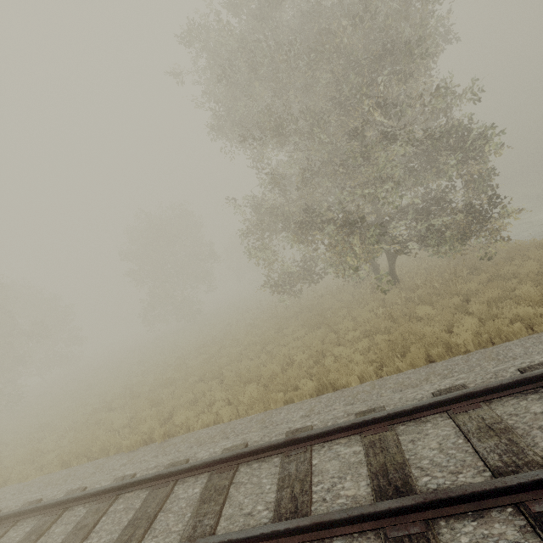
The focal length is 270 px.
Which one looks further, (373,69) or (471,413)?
(373,69)

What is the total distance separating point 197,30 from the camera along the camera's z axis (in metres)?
12.2

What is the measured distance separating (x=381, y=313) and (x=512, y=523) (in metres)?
7.62

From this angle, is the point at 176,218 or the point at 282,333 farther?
the point at 176,218

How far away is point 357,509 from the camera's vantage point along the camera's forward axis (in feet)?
10.2

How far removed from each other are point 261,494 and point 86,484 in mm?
5095

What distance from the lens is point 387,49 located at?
828 cm

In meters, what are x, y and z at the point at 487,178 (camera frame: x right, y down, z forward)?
(8.17, -3.52, 10.27)

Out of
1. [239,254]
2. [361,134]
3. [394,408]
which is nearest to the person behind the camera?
[394,408]

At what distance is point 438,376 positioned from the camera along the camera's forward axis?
5465 millimetres

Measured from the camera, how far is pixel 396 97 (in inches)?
391

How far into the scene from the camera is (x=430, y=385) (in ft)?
16.8

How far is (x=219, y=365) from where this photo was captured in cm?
1276

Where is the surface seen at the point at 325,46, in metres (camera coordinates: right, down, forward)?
(1.84, -7.67, 9.25)

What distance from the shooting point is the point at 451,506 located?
2900mm

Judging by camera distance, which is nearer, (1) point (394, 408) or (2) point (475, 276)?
(1) point (394, 408)

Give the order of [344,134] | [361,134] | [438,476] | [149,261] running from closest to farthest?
[438,476] < [361,134] < [344,134] < [149,261]

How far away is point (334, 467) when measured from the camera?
162 inches

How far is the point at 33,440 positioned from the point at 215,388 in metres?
9.57

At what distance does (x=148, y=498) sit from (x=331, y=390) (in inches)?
181

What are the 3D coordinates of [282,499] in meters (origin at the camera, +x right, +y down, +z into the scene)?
(0.15, 3.24, 3.86)

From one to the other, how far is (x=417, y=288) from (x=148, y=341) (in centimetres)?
3097

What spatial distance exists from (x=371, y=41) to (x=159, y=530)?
14639mm
